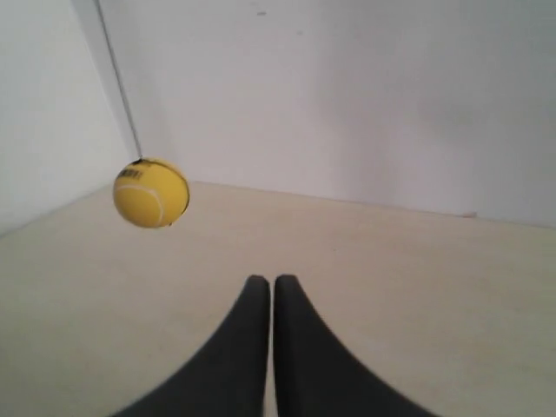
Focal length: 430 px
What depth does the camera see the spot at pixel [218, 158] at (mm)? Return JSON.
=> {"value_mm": 847}
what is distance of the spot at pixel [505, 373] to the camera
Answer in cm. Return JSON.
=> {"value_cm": 35.5}
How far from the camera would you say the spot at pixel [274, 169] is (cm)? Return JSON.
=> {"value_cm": 77.6}
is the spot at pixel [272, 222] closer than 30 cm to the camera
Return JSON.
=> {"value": false}
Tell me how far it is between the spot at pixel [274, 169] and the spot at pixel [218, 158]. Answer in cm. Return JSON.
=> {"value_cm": 13.6}
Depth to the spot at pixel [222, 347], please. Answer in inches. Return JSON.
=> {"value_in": 3.1}
